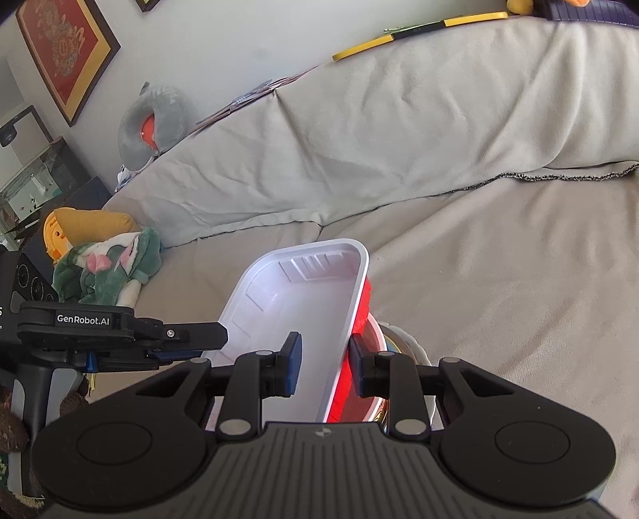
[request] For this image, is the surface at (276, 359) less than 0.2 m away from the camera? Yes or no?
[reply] yes
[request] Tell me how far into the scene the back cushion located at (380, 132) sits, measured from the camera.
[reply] roughly 0.491 m
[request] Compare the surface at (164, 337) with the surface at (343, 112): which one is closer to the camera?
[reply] the surface at (164, 337)
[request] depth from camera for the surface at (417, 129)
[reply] roughly 0.460 m
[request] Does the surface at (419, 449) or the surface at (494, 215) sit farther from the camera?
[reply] the surface at (494, 215)
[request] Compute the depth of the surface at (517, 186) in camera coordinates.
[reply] roughly 0.400 m
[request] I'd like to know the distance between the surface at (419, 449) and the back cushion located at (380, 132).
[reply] roughly 0.530 m
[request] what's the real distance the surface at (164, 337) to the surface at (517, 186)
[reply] roughly 0.511 m
